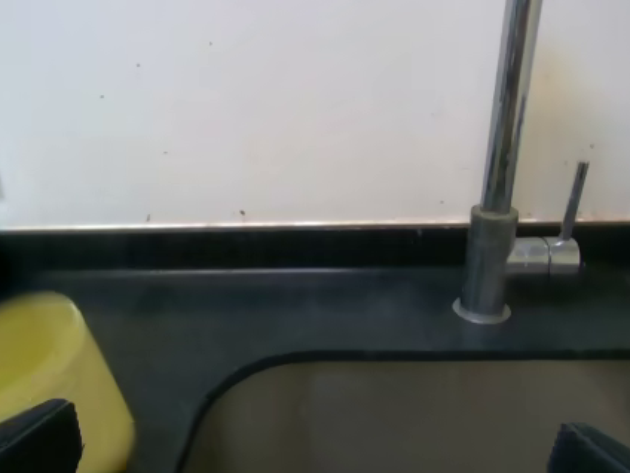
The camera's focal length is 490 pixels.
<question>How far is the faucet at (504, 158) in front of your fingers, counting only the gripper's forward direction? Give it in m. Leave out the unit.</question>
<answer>0.303</answer>
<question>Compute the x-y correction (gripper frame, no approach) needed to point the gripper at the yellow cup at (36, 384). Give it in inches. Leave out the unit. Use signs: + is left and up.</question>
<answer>(+4.9, -2.7)</answer>
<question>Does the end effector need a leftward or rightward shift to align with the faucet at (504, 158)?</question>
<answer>right</answer>
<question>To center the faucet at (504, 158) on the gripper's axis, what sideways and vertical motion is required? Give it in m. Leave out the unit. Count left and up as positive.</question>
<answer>(-0.141, -0.028)</answer>
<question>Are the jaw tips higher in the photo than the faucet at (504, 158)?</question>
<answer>no</answer>
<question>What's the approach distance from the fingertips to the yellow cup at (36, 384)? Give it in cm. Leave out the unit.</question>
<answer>9.0</answer>
